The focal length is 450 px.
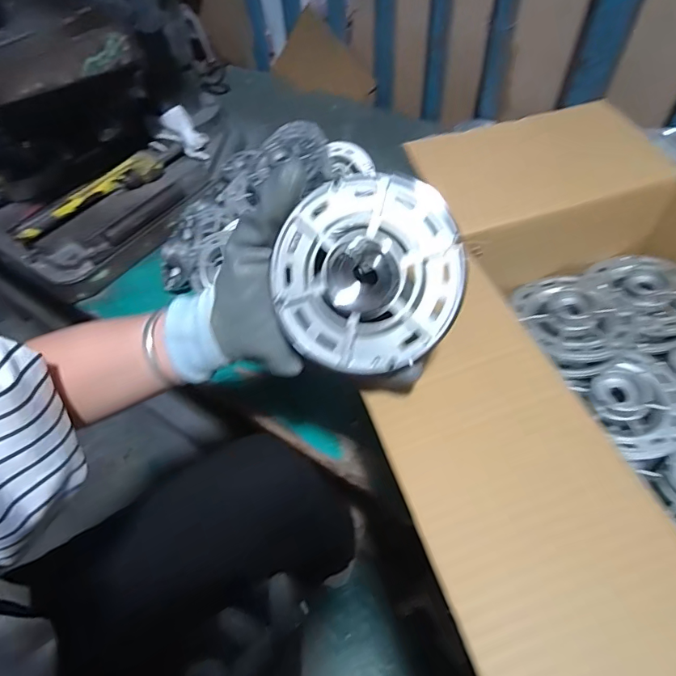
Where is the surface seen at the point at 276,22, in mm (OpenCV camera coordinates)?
(-149, -777, 1057)

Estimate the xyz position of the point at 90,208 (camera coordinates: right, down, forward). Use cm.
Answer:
(-38.9, -20.6, 70.1)

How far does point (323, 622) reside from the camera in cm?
100.4

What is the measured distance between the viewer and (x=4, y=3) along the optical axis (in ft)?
2.029

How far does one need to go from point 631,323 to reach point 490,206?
0.171m

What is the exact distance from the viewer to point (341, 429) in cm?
52.2

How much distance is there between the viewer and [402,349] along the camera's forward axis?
0.838ft

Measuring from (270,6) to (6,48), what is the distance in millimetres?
698

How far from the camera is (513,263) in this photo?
1.523ft

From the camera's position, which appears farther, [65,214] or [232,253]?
[65,214]

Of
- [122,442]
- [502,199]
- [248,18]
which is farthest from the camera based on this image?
[122,442]

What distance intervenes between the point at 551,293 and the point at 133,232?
59.4 cm

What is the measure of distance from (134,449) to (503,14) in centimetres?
133.6

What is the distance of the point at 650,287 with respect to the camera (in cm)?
43.9

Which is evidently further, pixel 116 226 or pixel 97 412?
pixel 116 226

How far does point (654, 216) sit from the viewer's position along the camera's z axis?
452mm

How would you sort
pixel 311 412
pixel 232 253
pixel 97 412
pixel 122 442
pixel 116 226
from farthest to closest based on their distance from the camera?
pixel 122 442
pixel 116 226
pixel 311 412
pixel 97 412
pixel 232 253

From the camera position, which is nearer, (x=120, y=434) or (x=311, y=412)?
(x=311, y=412)

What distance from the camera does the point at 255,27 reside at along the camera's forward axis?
1.066 m

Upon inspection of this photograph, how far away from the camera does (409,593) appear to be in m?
0.847

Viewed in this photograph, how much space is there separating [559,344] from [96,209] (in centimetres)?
68.6

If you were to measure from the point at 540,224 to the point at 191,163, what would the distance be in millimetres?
604

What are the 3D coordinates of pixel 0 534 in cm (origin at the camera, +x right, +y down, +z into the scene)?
(-19.2, 11.1, 26.7)
